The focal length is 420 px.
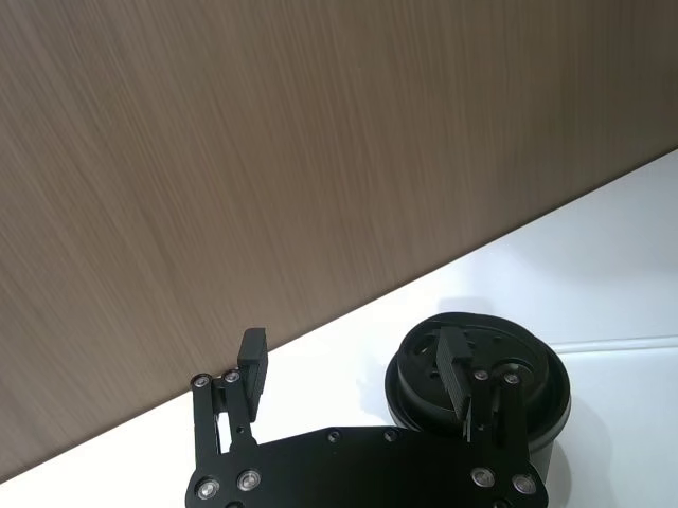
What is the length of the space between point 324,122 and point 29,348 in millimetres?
315

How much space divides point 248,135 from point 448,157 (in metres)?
0.218

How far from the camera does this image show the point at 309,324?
446 mm

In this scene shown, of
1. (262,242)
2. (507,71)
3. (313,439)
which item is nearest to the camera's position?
(313,439)

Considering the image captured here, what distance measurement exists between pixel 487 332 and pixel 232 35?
289 millimetres

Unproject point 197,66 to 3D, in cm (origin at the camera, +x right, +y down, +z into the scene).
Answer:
(-10.9, -14.8, 32.3)

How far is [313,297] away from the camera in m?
0.436

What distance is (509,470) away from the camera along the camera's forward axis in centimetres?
11.3

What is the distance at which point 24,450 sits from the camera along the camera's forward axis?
0.361 m

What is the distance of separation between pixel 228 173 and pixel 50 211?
0.450 feet

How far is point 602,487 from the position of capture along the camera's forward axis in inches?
9.43

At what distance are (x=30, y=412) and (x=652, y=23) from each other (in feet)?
2.608

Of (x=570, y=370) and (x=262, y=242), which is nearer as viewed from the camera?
(x=570, y=370)

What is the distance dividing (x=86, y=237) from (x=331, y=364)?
235mm

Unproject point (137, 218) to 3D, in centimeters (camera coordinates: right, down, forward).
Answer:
(-16.5, -3.1, 34.1)

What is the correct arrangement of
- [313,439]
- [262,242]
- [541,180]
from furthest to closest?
[541,180]
[262,242]
[313,439]

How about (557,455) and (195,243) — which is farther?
(195,243)

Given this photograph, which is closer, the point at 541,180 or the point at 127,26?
the point at 127,26

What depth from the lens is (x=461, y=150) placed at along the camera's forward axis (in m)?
0.456

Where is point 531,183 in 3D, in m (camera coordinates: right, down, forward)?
(0.241, -0.091, 0.518)

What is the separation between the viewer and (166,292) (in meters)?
0.370

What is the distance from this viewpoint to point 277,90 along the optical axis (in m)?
0.354

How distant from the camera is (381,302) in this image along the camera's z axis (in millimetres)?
461
